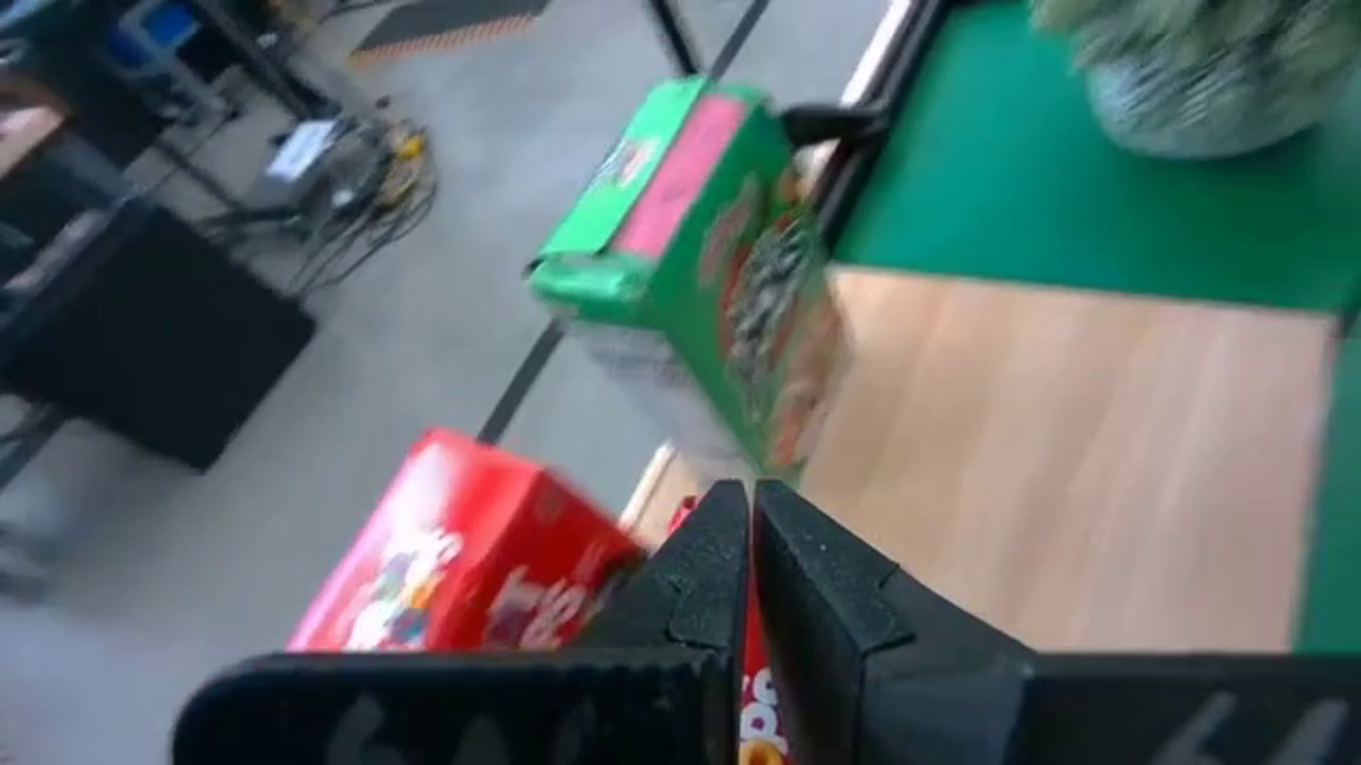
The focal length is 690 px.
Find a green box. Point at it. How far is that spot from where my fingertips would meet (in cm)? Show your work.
Where the fingertips would meet: at (750, 509), depth ≈ 11.0 cm
Green box: at (677, 277), depth ≈ 16.8 cm
Ahead = object depth - fingertip depth = 16.8 - 11.0 = 5.8 cm
Right of the fingertips ≈ -1.2 cm
Down from the fingertips ≈ -4.6 cm
Straight-line distance = √(ahead² + right² + down²) = √(5.8² + (-1.2)² + (-4.6)²) = 7.5 cm
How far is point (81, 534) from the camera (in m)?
2.172
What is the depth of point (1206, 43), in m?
0.240
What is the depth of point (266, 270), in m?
2.651
